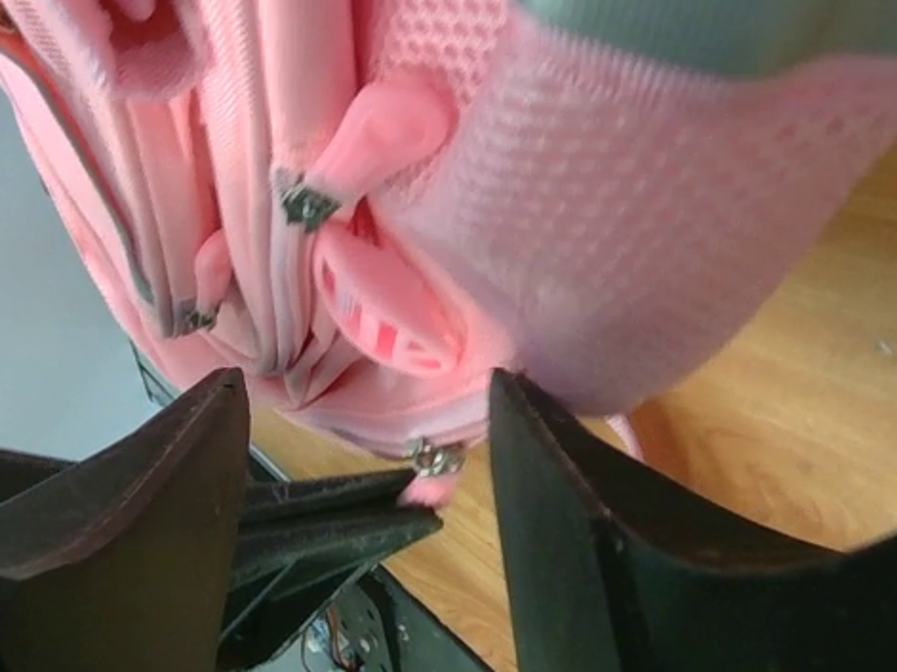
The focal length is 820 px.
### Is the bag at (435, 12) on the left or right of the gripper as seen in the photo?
That's right.

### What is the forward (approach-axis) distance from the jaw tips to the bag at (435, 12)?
Approx. 2.1 centimetres.

